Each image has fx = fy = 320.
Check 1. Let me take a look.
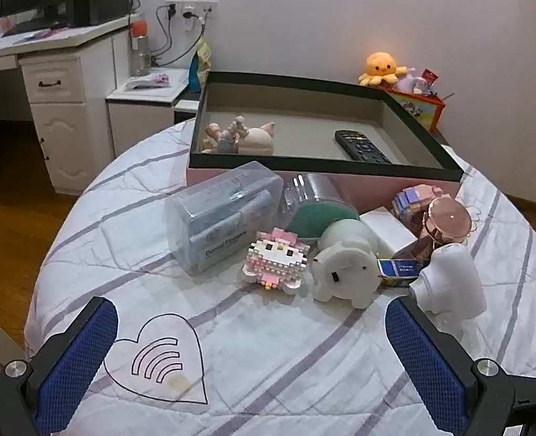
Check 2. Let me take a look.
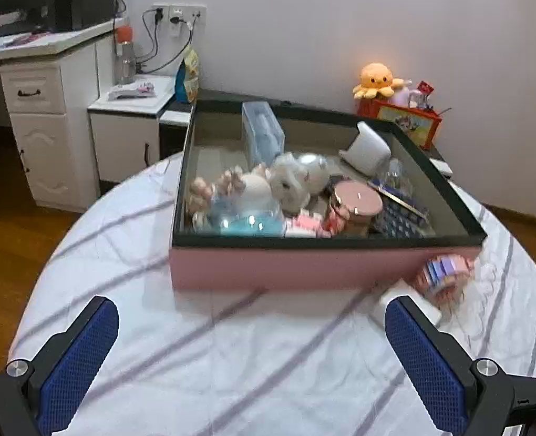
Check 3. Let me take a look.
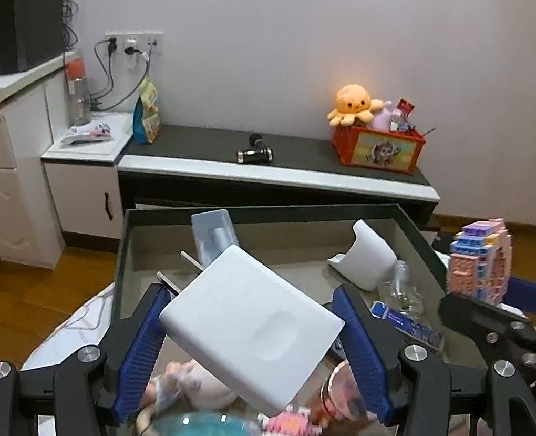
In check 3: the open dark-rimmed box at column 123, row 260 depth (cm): 23.2
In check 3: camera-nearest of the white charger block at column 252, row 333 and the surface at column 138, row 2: white charger block at column 252, row 333
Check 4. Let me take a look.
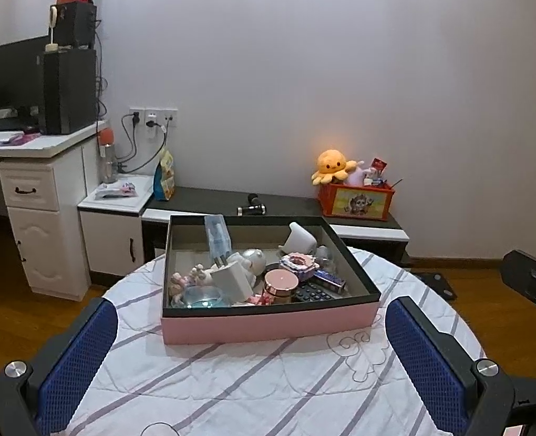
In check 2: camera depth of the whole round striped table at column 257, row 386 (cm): 18.8
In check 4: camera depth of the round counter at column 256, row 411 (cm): 29.1
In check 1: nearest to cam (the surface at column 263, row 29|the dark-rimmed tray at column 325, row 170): dark-rimmed tray at column 325, row 170
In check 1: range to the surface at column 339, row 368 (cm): 19.1
